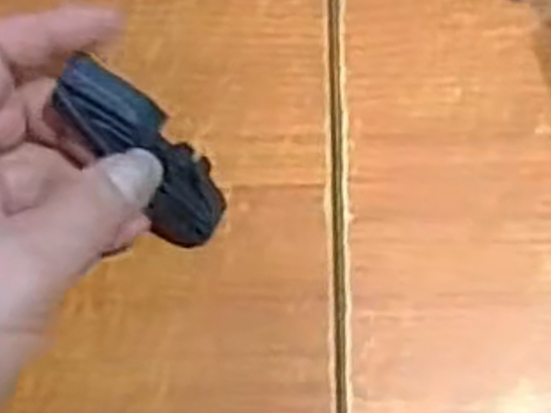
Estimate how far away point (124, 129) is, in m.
0.35
